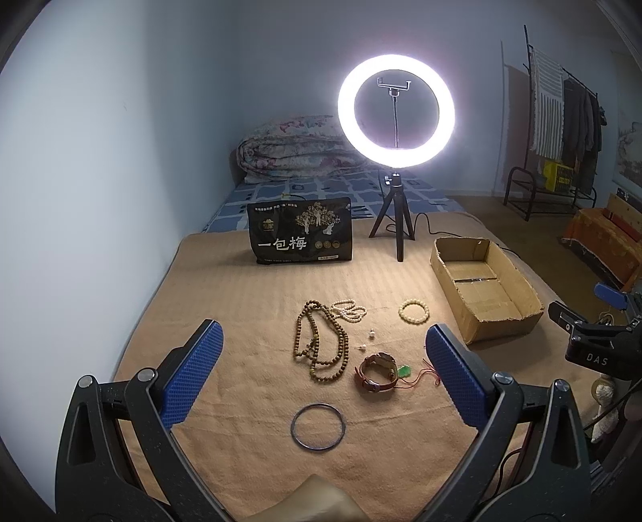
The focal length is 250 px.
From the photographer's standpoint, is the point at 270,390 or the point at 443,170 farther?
the point at 443,170

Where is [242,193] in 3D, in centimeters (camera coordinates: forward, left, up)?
(115.6, 39.2, 29.6)

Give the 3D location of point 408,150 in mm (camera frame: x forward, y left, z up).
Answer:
(500, -195, 233)

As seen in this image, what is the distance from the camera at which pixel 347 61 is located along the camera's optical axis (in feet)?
4.360

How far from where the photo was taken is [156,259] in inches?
21.28

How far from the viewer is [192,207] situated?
76.8cm

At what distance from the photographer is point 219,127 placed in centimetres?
100.7

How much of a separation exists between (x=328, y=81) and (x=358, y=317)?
1618 millimetres

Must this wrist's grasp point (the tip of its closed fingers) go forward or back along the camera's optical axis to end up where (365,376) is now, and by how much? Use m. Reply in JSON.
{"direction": "forward", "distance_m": 0.197}

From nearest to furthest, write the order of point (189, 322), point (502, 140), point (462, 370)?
point (462, 370)
point (189, 322)
point (502, 140)

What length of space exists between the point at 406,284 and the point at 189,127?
0.853 m

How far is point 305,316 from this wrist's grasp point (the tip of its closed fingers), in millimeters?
326

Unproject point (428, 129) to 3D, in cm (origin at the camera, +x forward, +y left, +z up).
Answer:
(46.5, -23.8, 27.8)

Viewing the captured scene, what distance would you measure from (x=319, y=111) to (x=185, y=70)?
1091mm

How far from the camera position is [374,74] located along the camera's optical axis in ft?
1.359

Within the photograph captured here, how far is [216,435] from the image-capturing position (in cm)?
24.6

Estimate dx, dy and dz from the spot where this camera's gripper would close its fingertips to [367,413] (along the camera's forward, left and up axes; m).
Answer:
(0.149, -0.062, -0.180)

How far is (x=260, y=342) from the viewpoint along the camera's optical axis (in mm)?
394

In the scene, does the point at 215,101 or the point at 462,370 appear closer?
the point at 462,370

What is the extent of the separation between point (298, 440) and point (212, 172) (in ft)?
3.344

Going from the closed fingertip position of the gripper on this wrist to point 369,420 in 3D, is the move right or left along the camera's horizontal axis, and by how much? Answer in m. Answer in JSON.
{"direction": "right", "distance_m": 0.064}

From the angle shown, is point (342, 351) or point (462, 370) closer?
point (462, 370)

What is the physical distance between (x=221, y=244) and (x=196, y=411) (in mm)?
494

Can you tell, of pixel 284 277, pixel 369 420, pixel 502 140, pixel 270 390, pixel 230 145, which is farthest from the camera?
pixel 502 140

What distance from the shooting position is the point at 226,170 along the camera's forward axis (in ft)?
3.705

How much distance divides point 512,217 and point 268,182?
6.033 feet

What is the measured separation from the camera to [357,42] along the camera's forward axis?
1.253 meters
